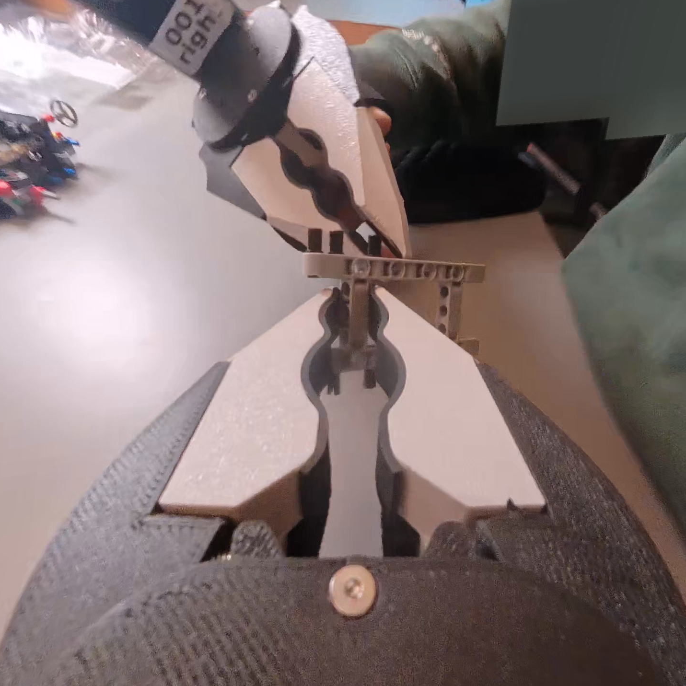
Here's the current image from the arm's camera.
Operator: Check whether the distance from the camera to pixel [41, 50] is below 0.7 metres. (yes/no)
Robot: yes
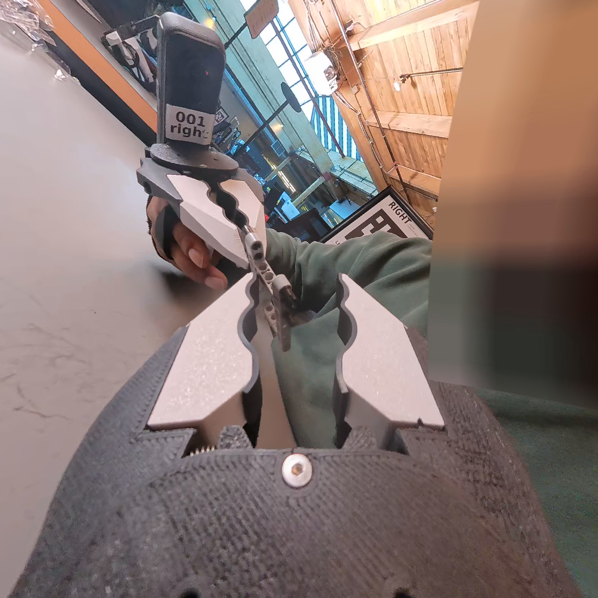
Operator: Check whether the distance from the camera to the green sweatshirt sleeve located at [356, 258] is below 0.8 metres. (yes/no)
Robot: yes
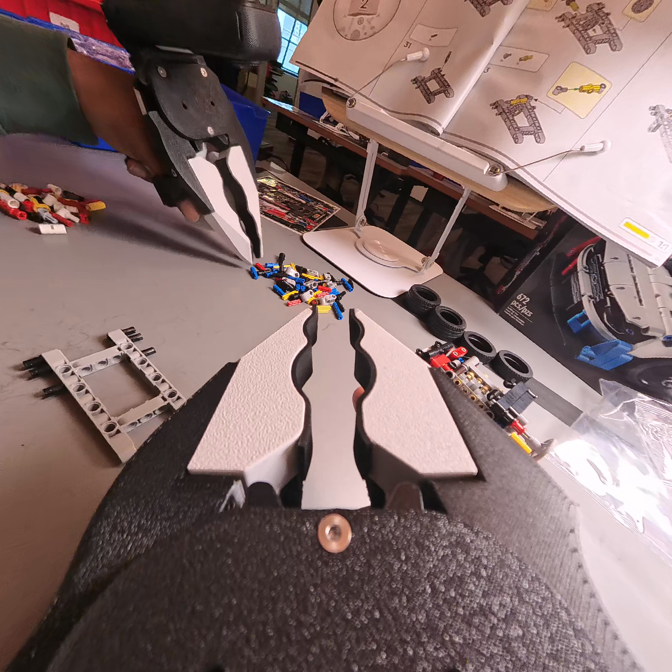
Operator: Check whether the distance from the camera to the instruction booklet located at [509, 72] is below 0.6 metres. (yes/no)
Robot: yes
